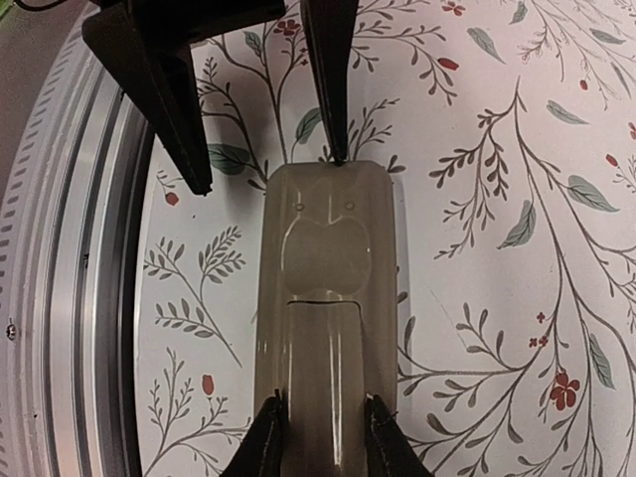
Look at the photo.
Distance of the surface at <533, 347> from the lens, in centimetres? 11 centimetres.
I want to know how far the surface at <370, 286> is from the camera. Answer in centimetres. 11 centimetres.
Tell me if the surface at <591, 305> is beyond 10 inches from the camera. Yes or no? No.
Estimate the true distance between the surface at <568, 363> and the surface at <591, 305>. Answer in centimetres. 3 centimetres.
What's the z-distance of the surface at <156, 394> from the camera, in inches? 5 inches.
